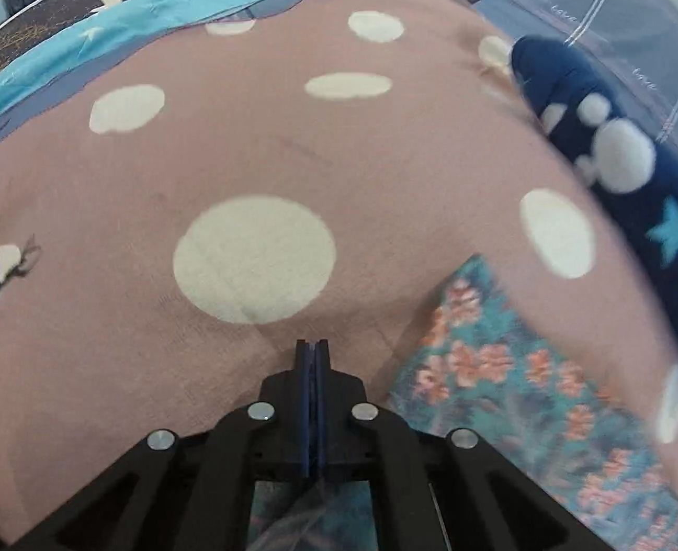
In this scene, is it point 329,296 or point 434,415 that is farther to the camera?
point 329,296

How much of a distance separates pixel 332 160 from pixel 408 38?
284 millimetres

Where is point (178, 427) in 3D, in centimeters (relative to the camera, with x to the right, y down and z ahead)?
(-5.8, 5.7, 9.9)

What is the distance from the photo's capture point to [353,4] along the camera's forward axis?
0.31m

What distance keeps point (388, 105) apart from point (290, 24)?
0.646ft

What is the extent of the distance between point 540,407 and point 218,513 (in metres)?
0.14

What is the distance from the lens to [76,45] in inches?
7.36

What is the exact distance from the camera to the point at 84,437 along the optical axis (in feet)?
0.29

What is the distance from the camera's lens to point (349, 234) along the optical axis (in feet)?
0.48

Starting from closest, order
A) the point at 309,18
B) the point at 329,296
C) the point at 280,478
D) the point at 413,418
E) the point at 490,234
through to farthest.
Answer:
the point at 280,478
the point at 413,418
the point at 329,296
the point at 490,234
the point at 309,18

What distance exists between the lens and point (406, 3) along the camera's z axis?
326 mm

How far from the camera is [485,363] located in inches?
4.85

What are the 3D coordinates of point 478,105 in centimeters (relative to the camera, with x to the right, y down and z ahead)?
(12.6, -14.6, 23.5)

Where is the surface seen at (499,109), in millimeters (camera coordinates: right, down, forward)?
(151, -149, 240)

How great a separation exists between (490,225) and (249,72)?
225 millimetres

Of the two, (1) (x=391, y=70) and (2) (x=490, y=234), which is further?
(1) (x=391, y=70)

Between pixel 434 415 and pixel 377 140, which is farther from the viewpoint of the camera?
pixel 377 140

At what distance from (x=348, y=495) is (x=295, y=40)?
1.199 feet

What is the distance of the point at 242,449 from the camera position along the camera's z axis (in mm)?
63

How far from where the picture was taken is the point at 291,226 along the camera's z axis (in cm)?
14.5

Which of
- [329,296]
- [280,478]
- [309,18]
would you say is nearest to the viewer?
[280,478]

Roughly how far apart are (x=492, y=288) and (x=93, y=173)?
0.24m

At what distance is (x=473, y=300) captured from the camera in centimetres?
13.2
